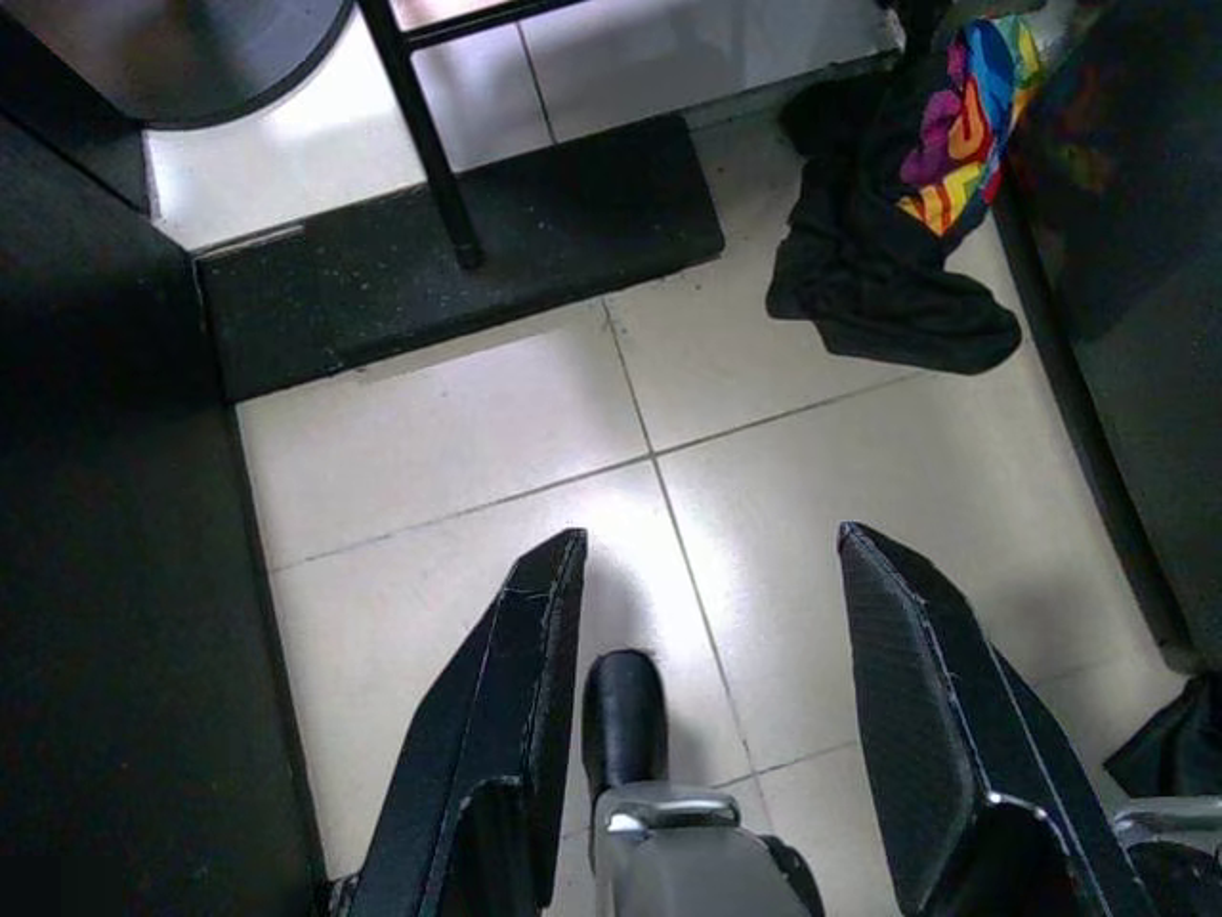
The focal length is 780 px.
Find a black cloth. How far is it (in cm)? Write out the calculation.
Pixel: (860, 268)
Edges: (827, 83), (906, 363)
Span in the image = sqrt((906 - 827)^2 + (363 - 83)^2) = 291 px
True span: about 27.7 cm
Depth = focal length * true span / span in the image = 780 * 27.7 / 291 = 74.2 cm
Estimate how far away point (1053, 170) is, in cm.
63.9
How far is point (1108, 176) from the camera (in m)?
0.579
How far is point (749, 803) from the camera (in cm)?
66.2
